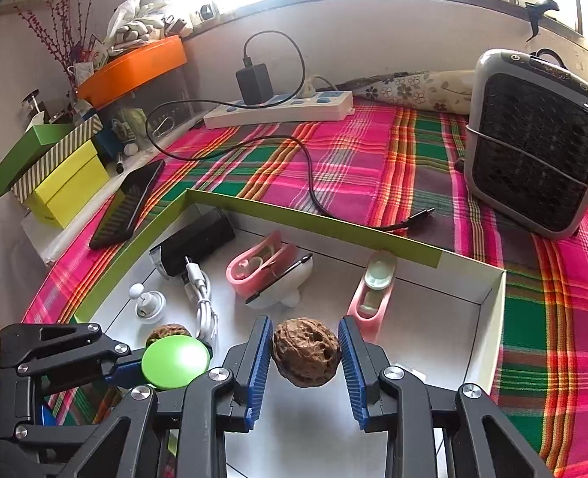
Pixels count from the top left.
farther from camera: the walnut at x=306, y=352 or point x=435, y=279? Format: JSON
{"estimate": "point x=435, y=279"}
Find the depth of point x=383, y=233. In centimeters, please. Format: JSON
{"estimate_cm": 13.4}
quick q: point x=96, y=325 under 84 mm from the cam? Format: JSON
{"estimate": false}
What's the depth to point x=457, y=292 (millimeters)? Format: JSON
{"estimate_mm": 129}
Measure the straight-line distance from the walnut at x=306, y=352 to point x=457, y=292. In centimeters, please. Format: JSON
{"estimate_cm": 9.8}
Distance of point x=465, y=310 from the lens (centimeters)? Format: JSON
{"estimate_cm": 12.6}
